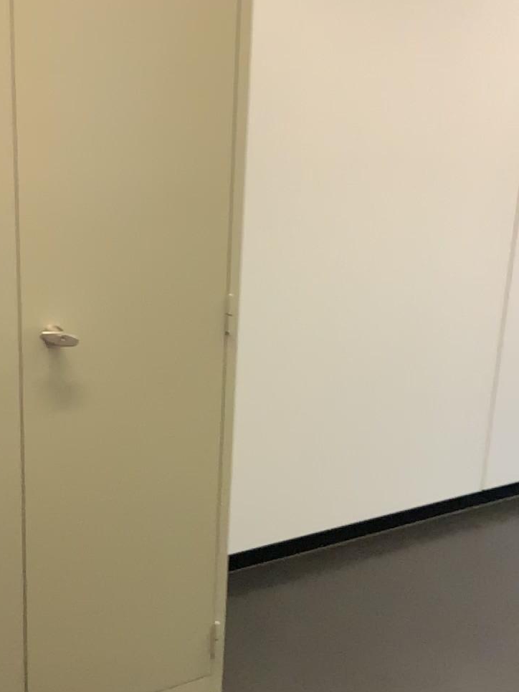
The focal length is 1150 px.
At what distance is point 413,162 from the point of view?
3.28 metres

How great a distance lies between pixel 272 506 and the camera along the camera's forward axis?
3.31 metres

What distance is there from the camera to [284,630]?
3.03 m

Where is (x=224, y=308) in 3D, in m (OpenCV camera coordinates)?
(-0.07, -0.08, 2.44)

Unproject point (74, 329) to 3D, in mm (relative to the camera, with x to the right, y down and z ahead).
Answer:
(-362, -32, 2247)

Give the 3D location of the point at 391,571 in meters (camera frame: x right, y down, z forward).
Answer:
(0.39, 0.67, 3.39)

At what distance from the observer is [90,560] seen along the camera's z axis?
242 cm

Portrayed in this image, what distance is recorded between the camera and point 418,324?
346 cm

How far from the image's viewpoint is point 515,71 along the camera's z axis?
11.1ft

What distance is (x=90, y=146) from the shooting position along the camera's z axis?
2162mm

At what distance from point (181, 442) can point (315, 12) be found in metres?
1.22

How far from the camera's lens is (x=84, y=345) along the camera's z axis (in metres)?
2.27

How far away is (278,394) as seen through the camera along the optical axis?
3.22 meters
